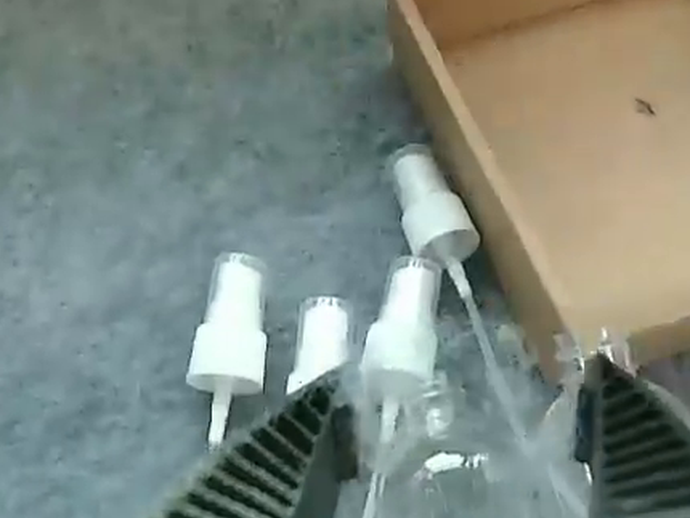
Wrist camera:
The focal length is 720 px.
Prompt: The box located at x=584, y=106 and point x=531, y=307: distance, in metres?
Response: I get 0.100 metres.

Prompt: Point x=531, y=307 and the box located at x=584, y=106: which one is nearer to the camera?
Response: Should be point x=531, y=307.

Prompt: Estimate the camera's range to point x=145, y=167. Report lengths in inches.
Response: About 10.7 inches from the camera.

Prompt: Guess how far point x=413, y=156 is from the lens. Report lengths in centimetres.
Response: It's 24.9 centimetres away.

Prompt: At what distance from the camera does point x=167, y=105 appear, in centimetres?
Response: Roughly 28.6 centimetres from the viewpoint.

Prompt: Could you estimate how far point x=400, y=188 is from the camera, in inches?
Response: 9.7 inches, roughly.

